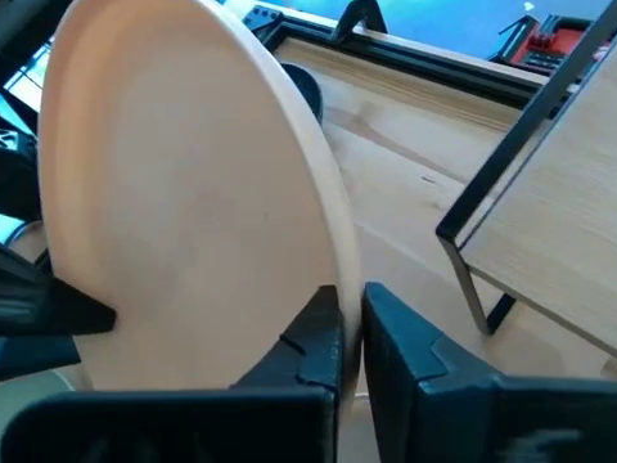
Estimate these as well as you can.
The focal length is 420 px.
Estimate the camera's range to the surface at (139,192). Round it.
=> 18 cm
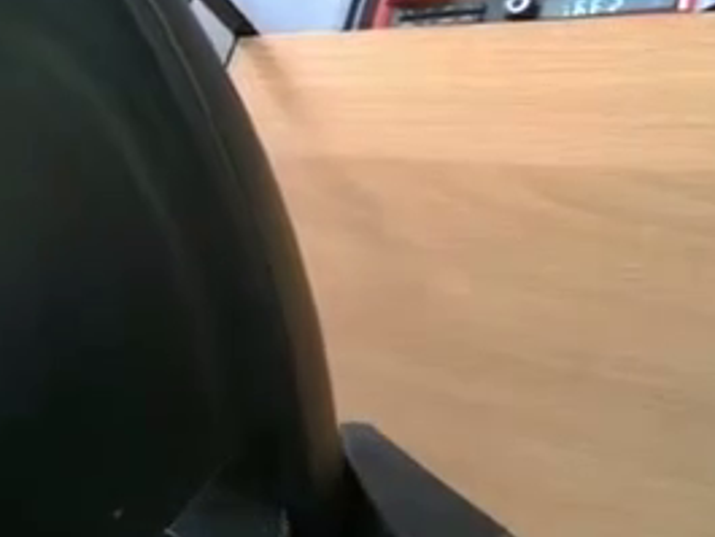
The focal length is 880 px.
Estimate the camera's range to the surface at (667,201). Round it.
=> 23 cm
